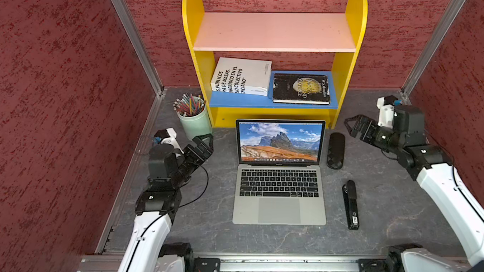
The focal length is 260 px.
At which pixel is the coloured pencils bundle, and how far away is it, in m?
(189, 105), 0.968 m
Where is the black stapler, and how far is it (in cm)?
(353, 220), 82.1 cm
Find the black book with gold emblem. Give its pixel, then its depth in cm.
(301, 89), 100.9 cm
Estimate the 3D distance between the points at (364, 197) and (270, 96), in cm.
49.6
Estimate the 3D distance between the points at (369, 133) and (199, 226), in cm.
60.5
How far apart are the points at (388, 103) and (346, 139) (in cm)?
35.7
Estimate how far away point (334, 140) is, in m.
1.031
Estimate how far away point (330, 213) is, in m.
0.868
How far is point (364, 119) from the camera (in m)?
0.711
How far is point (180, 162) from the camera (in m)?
0.665
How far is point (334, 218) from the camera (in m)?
0.858
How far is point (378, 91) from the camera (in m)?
1.232
